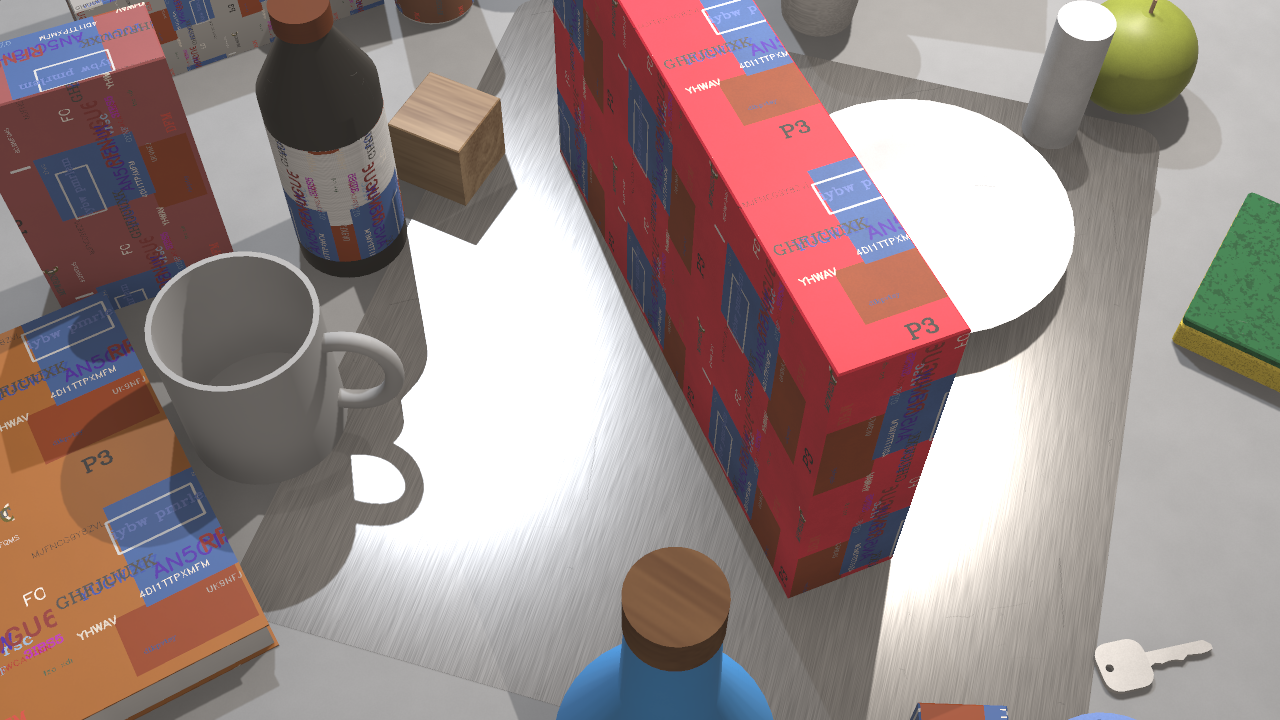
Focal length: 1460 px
1. closer one? the block at (447, 138) / point (858, 501)
1) point (858, 501) 2) the block at (447, 138)
1
2. How far are the key at (1138, 662) and the block at (447, 138) from each other?
1) 87 millimetres 2) 265 millimetres 3) 152 millimetres 4) 462 millimetres
4
3. How far does point (695, 641) lie from the point of view of this shot?
1) 392 millimetres 2) 238 millimetres
1
4. Does the mug at (245, 342) sit beyond the 1100 millimetres mark from the camera?
1) Yes 2) No
2
5. How far is it from point (780, 418) over to the box at (103, 160)?
1) 35 millimetres 2) 77 millimetres 3) 366 millimetres 4) 168 millimetres
3
6. How much distance separates the camera from the key at (1138, 662)?
1) 706 millimetres 2) 1497 millimetres 3) 333 millimetres
1
7. Determine whether the box at (103, 160) is located at a distance greater than 400 millimetres from the camera.
1) No 2) Yes
2
